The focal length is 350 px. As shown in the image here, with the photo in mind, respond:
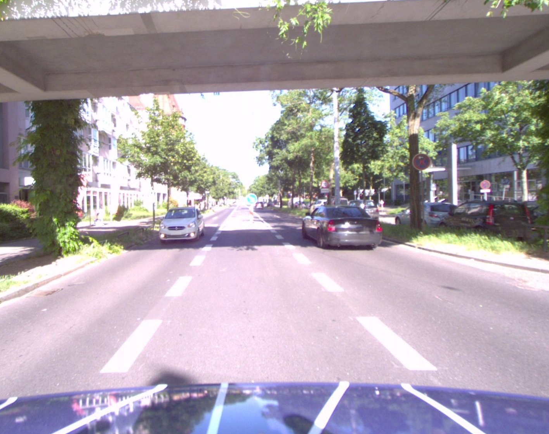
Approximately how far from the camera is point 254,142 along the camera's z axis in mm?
58861

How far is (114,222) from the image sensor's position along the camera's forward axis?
26285 mm

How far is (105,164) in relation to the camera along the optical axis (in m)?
35.5

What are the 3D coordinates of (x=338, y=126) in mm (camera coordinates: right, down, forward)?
(4768, -7193, 28635)

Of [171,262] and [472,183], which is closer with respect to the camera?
[171,262]

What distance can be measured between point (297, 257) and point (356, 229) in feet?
6.24

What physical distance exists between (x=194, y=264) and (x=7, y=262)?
558 centimetres

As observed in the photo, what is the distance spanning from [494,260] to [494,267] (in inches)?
37.6

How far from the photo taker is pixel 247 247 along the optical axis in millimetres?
13061

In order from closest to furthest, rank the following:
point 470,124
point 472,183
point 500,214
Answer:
1. point 500,214
2. point 470,124
3. point 472,183

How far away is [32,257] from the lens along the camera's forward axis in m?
9.62

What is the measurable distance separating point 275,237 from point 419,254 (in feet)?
21.0

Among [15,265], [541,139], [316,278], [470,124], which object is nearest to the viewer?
[316,278]

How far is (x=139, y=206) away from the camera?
36.4 metres

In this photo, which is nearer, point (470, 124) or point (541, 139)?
point (541, 139)

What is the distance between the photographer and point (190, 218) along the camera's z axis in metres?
15.7

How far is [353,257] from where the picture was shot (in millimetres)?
11110

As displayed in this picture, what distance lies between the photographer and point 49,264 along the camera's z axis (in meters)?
9.40

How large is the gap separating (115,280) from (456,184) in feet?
145

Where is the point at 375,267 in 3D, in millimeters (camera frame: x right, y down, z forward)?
(2493, 1277, 9647)

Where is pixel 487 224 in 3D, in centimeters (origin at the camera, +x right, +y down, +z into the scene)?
(705, 22, 1322)

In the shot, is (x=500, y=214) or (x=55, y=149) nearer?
(x=55, y=149)

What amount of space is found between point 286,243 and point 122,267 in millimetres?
6445
